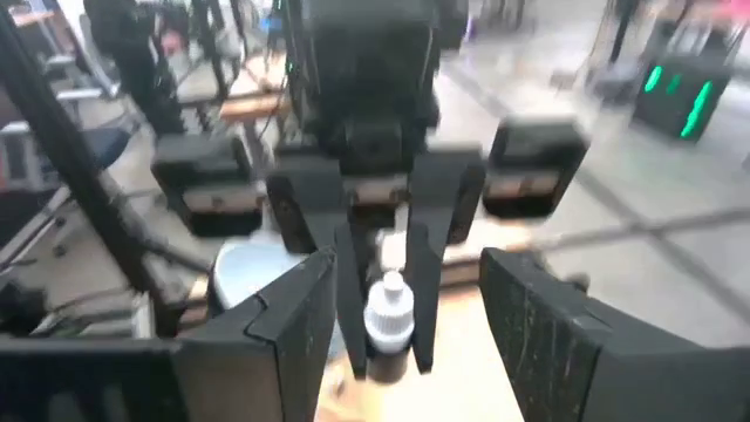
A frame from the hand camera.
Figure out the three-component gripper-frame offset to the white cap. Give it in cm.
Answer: To get to the white cap: 0.6 cm left, 1.6 cm down and 0.6 cm forward.
